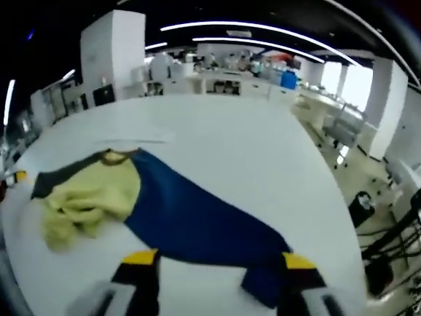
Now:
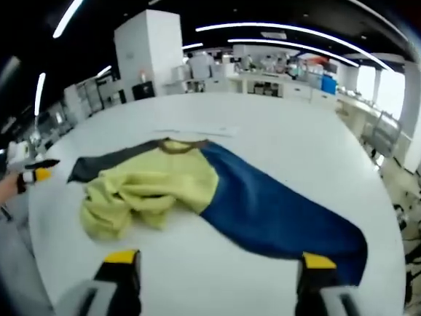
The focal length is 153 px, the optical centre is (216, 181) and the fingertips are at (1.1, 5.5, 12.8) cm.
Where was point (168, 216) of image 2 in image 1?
[101, 225]
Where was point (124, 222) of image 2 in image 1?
[69, 233]
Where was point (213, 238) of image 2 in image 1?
[134, 244]
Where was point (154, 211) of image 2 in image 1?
[88, 222]
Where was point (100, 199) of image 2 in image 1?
[49, 214]
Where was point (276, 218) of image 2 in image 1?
[189, 223]
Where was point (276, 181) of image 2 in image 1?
[199, 188]
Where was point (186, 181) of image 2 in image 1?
[113, 193]
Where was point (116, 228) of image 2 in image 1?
[63, 239]
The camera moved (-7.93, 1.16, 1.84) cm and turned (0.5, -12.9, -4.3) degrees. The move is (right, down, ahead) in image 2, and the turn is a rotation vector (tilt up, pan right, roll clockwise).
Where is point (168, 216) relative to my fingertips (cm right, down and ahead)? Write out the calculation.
Same point in image 1: (101, 225)
Lens distortion: too large to triangulate
Estimated depth: about 21.5 cm
Right of the camera: about -7.0 cm
Down from the camera: about 5.1 cm
Offset = (right, down, depth) - fingertips = (-7.0, 5.1, 21.5) - (1.1, 5.5, 12.8) = (-8.1, -0.4, 8.7) cm
Between the fingers? no
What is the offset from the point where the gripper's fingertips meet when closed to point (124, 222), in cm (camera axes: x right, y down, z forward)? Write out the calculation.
Same point in image 1: (69, 233)
Lens distortion: too large to triangulate
Estimated depth: about 20.0 cm
Right of the camera: about -14.2 cm
Down from the camera: about 6.3 cm
Offset = (right, down, depth) - fingertips = (-14.2, 6.3, 20.0) - (1.1, 5.5, 12.8) = (-15.3, 0.8, 7.2) cm
Between the fingers? no
